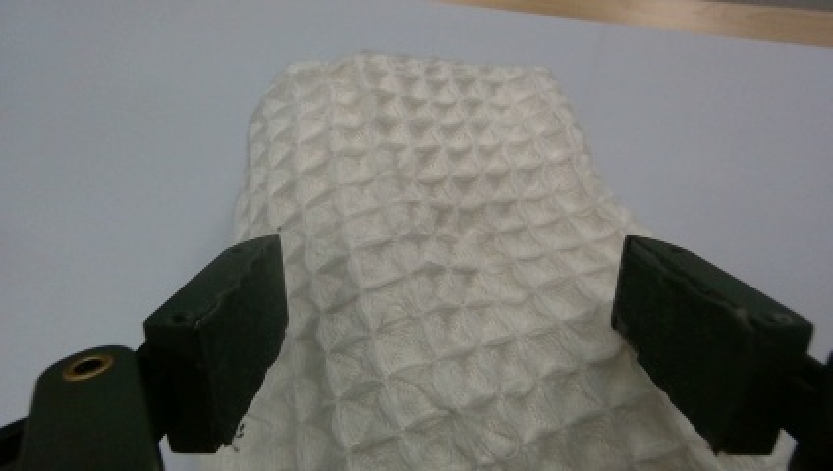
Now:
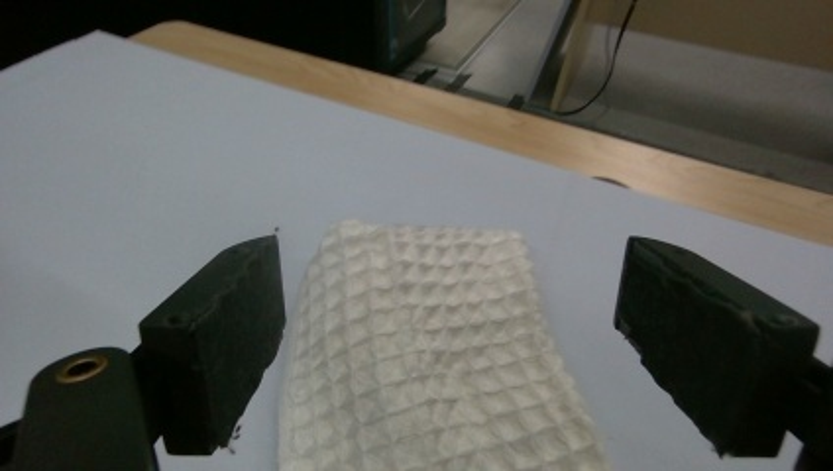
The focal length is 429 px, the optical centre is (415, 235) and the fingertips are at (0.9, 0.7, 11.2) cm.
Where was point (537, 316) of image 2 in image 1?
[588, 186]
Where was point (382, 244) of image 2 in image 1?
[347, 76]
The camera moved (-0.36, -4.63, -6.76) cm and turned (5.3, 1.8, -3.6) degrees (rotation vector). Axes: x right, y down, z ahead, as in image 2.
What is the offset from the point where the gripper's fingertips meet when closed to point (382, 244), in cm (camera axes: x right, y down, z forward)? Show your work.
Match in image 1: (347, 76)
Lens distortion: small
Without the rotation = (347, 76) rotated by (-5.3, -1.8, 3.6) degrees = (344, 115)
Parallax in y = 115 − 244 = -129 px
Pixels from centre = 115 − 235 = -120 px
Depth = (focal length × move down − pixels from centre × move ahead) / parallax = (429 × (-4.63) − (-120) × (-6.76)) / (-129) = (-1986.27 − 811.2) / (-129) = -2797.47 / (-129) = 21.7 cm
Right of the camera = (x − centre x) × depth / focal length = (382 − 415) × 21.7 / 429 = -1.7 cm
Down from the camera = (y − centre y) × depth / focal length = (244 − 235) × 21.7 / 429 = 0.5 cm
Offset = (right, down, depth) − fingertips = (-1.7, 0.5, 21.7) − (0.9, 0.7, 11.2) = (-2.6, -0.2, 10.5) cm
Between the fingers? no
